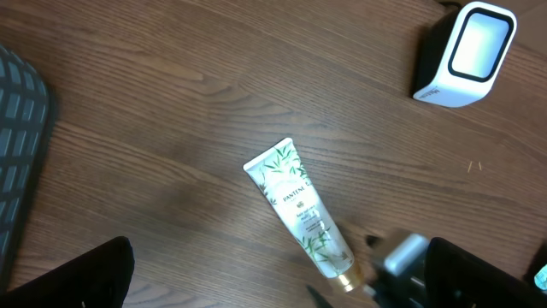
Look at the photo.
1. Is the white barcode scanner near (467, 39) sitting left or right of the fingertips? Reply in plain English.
Relative to the gripper, the white barcode scanner near (467, 39) is on the right.
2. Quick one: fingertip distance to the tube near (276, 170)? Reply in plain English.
Measured at the fingertips, my distance to the tube near (276, 170) is 276 mm.
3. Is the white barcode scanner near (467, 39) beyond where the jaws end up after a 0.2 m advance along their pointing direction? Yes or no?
yes
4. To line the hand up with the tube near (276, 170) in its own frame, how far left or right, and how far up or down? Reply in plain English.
To center the tube near (276, 170) on the tool axis, the gripper moves 3 mm right and 109 mm down.
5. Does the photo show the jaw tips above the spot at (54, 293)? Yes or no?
Yes.
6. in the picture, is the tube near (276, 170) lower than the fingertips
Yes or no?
No.
